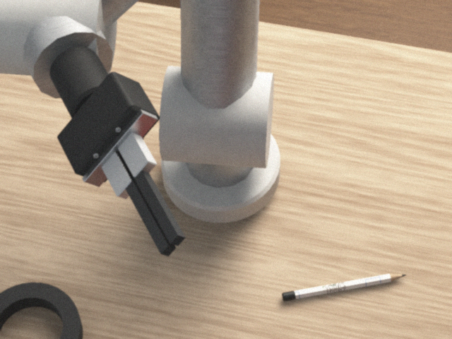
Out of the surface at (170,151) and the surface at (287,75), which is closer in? The surface at (170,151).
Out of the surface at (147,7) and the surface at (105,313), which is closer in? The surface at (105,313).
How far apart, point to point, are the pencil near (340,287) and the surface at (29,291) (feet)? 1.2 ft.
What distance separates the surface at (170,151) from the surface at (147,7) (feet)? 1.1 ft.
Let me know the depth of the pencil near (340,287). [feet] 4.3 ft.
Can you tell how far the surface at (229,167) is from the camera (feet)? 4.4 ft.
